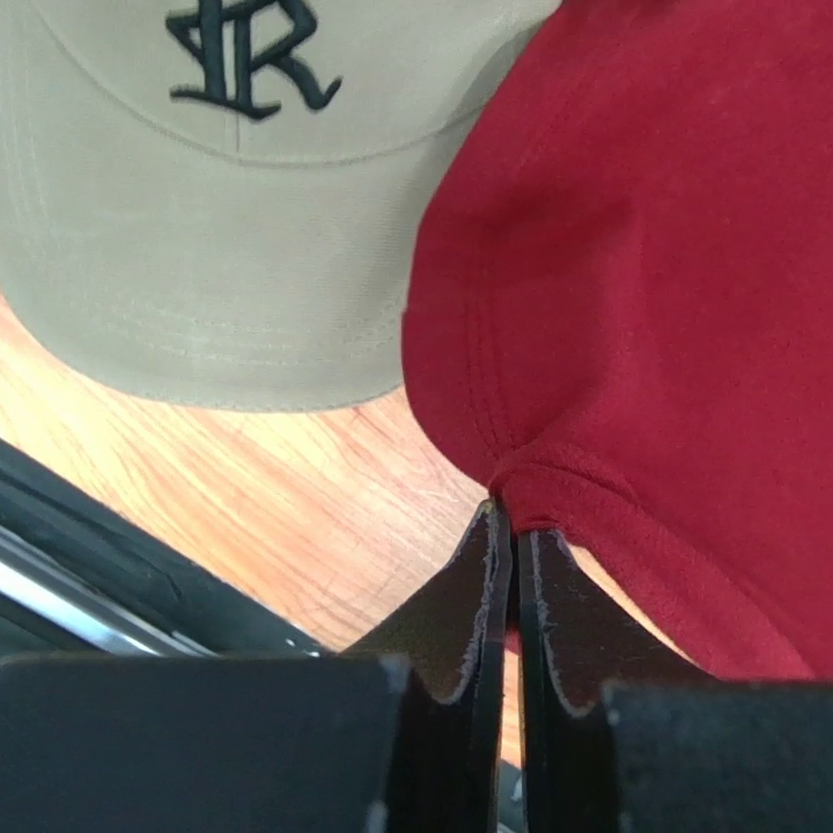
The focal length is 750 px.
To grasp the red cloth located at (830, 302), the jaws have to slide right.
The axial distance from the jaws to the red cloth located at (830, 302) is 16 cm.
